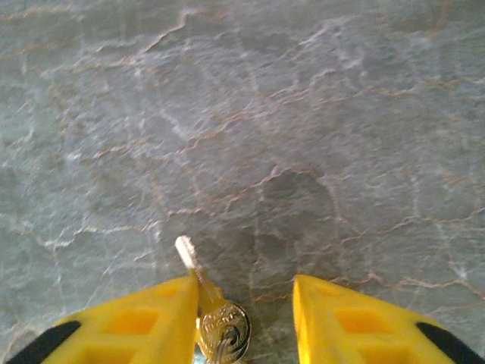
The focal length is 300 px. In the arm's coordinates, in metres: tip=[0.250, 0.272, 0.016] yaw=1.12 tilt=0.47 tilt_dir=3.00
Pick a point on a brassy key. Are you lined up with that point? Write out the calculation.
Brassy key: at (223, 334)
Spot straight below the gripper: (247, 288)
Error right in the image ≈ -0.007 m
Error up in the image ≈ -0.013 m
Image right, in the arm's axes = (cos(yaw), sin(yaw)) = (cos(1.12), sin(1.12)) = (0.436, 0.900)
Image up, in the arm's axes = (-sin(yaw), cos(yaw)) = (-0.900, 0.436)
Move = error right · image right + error up · image up = -0.007 · (0.436, 0.900) + (-0.013) · (-0.900, 0.436) = (0.009, -0.012) m
New position = tip + move = (0.250, 0.272) + (0.009, -0.012) = (0.259, 0.260) m
Distance to move = √(0.009² + (-0.012)²) = 0.015 m
Lined up (within 0.02 m)? 0.015 < 0.02, so yes
